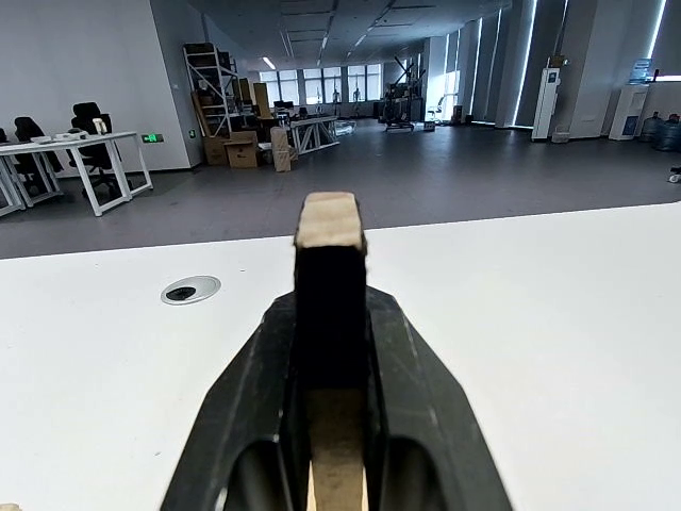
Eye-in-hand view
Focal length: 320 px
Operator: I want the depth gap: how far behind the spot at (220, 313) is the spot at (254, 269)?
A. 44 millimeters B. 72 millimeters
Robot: B
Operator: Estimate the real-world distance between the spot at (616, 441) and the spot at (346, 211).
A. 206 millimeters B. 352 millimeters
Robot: A
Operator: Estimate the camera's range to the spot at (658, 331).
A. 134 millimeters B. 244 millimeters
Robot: B
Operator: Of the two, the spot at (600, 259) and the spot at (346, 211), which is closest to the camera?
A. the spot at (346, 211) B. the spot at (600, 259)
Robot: A
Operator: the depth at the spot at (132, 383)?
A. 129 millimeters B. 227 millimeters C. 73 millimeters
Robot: B
